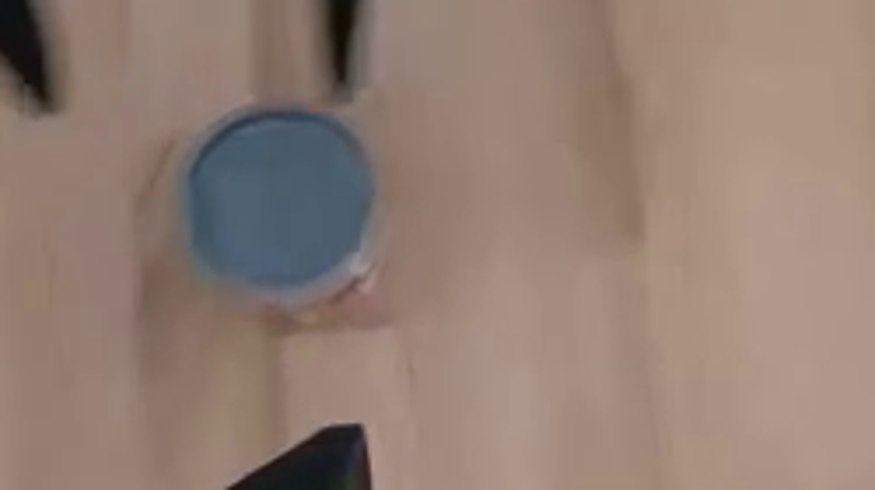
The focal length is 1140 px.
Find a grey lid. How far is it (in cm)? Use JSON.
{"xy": [278, 183], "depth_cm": 36.6}
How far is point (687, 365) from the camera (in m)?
0.416
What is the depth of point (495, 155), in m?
0.429
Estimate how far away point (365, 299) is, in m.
0.415
